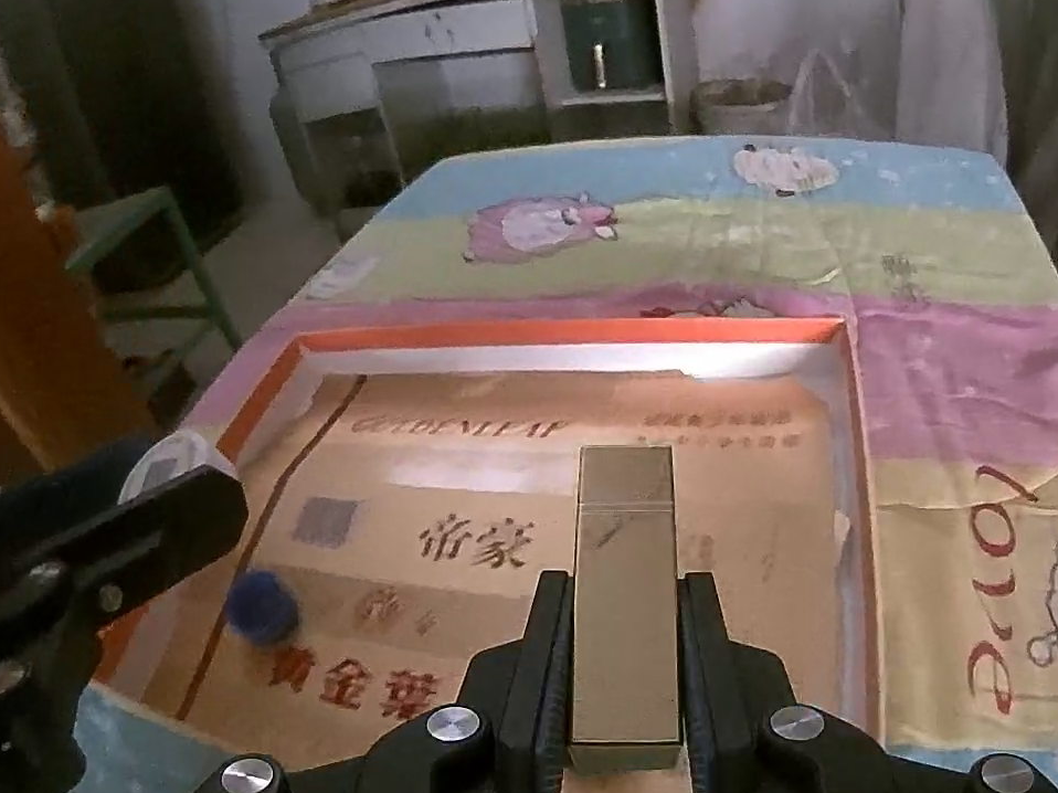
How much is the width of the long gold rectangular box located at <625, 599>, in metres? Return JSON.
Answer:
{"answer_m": 0.017}
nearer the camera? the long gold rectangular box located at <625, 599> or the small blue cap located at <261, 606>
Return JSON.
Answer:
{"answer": "long gold rectangular box"}
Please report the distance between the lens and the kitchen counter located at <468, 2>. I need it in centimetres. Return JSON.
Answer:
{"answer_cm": 144.8}
